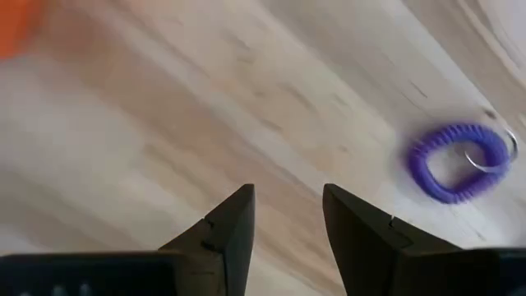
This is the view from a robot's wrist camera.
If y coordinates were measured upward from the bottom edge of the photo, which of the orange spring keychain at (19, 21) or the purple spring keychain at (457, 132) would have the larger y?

the orange spring keychain

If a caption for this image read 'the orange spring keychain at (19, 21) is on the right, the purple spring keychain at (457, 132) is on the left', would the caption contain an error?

yes

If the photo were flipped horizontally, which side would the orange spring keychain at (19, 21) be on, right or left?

right

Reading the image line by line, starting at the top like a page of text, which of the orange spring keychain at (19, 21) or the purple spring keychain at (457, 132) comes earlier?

the orange spring keychain

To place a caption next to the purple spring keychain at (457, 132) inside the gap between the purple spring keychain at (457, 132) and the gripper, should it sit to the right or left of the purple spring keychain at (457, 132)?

left

